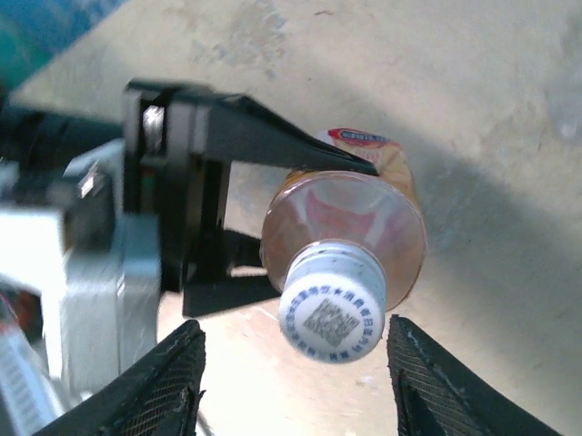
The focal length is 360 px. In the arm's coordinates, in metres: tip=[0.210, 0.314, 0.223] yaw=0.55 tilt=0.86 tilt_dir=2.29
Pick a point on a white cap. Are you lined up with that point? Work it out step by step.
White cap: at (332, 306)
Spot straight below the gripper: (299, 337)
Gap right in the picture ≈ 0.010 m
Gap up in the picture ≈ 0.008 m
Picture right, in the arm's axes = (cos(yaw), sin(yaw)) = (cos(0.55), sin(0.55)) = (0.853, 0.523)
Picture up, in the arm's axes = (-sin(yaw), cos(yaw)) = (-0.523, 0.853)
Move = gap right * picture right + gap up * picture up = 0.010 * (0.853, 0.523) + 0.008 * (-0.523, 0.853) = (0.004, 0.012) m
New position = tip + move = (0.210, 0.314) + (0.004, 0.012) = (0.214, 0.326) m
Length of the move = sqrt(0.004^2 + 0.012^2) = 0.013 m
Lined up (within 0.02 m)? 0.013 < 0.02, so yes
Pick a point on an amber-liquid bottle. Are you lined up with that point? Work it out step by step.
Amber-liquid bottle: at (344, 245)
Spot straight below the gripper: (299, 337)
Gap right in the picture ≈ 0.014 m
Gap up in the picture ≈ 0.027 m
Picture right, in the arm's axes = (cos(yaw), sin(yaw)) = (cos(0.55), sin(0.55)) = (0.853, 0.523)
Picture up, in the arm's axes = (-sin(yaw), cos(yaw)) = (-0.523, 0.853)
Move = gap right * picture right + gap up * picture up = 0.014 * (0.853, 0.523) + 0.027 * (-0.523, 0.853) = (-0.002, 0.030) m
New position = tip + move = (0.210, 0.314) + (-0.002, 0.030) = (0.208, 0.344) m
Length of the move = sqrt((-0.002)^2 + 0.030^2) = 0.030 m
Lined up (within 0.02 m)? 0.030 >= 0.02, so no
